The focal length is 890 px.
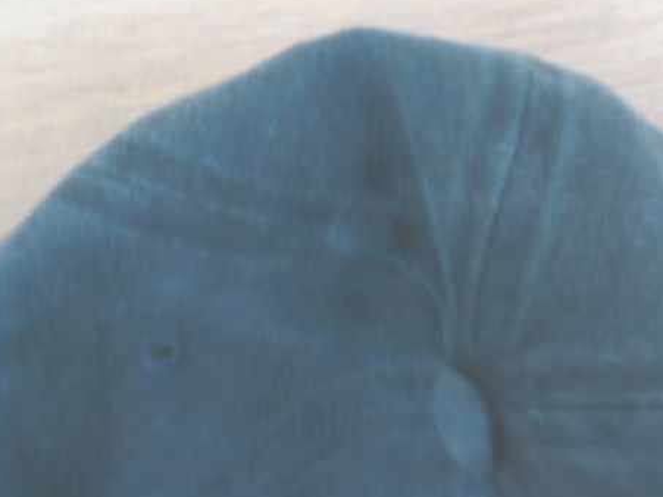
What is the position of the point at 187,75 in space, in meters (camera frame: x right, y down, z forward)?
(-0.036, -0.044, 0.227)

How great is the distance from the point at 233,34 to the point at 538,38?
78mm

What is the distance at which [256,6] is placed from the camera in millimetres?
228

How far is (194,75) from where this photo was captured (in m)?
0.227

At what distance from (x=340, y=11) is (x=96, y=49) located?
6.2 cm

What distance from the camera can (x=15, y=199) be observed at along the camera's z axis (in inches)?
8.91

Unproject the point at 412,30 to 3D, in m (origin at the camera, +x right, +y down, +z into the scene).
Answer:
(0.021, -0.056, 0.225)

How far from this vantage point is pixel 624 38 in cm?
22.3

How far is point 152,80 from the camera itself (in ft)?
0.745

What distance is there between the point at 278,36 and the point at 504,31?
0.189 ft

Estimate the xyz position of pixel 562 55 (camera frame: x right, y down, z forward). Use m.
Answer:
(0.059, -0.049, 0.223)

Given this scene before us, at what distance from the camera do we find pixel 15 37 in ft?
0.753

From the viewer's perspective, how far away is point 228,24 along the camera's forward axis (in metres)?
0.227

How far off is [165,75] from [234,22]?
0.022 metres

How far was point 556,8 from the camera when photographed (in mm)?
224

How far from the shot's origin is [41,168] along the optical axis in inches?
8.92
